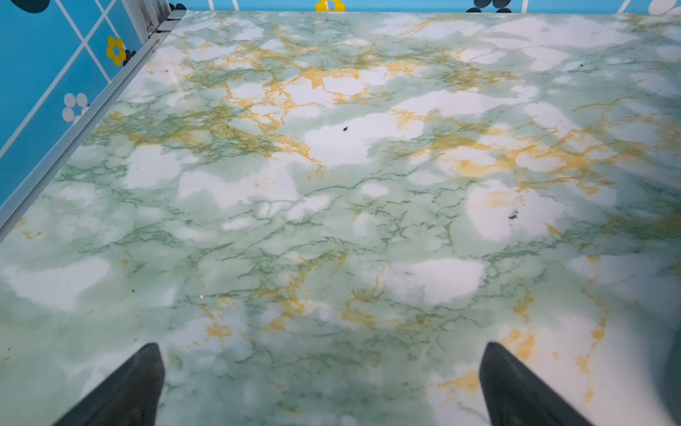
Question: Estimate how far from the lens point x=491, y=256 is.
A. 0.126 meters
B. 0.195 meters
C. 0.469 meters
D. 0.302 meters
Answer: B. 0.195 meters

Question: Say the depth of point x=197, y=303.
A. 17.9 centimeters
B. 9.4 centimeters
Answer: A. 17.9 centimeters

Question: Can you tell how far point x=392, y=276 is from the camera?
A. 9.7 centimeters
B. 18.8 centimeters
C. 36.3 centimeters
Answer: B. 18.8 centimeters

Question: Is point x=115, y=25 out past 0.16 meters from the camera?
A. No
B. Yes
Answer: B. Yes

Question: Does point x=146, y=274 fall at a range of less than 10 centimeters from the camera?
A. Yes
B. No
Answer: B. No

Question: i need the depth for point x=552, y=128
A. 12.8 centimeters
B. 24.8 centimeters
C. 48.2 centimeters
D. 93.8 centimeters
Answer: B. 24.8 centimeters

